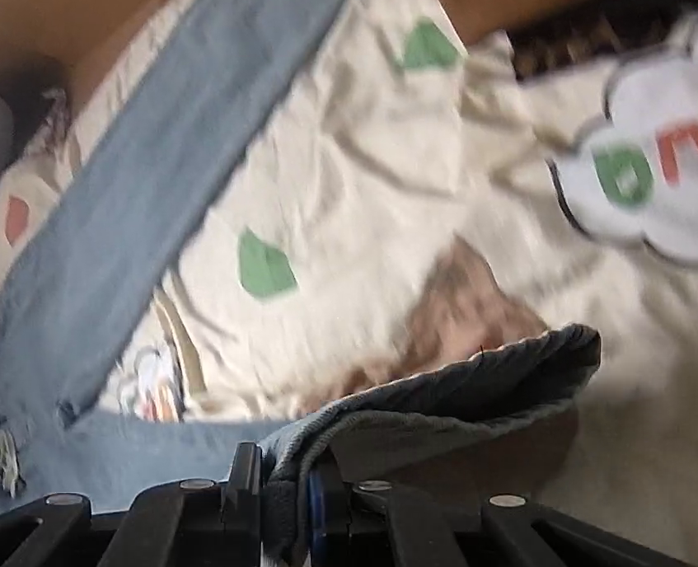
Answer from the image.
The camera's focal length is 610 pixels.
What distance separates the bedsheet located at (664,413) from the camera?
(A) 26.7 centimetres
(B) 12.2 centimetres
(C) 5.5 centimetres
(A) 26.7 centimetres

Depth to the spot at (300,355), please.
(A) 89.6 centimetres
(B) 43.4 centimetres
(B) 43.4 centimetres

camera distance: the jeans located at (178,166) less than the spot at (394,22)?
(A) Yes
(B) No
(B) No

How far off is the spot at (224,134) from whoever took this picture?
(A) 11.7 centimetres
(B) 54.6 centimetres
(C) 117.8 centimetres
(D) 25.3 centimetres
(B) 54.6 centimetres

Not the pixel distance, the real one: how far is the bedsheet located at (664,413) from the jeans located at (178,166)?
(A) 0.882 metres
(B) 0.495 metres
(B) 0.495 metres

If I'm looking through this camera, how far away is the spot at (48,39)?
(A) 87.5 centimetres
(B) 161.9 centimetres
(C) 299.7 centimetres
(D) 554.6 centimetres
(A) 87.5 centimetres

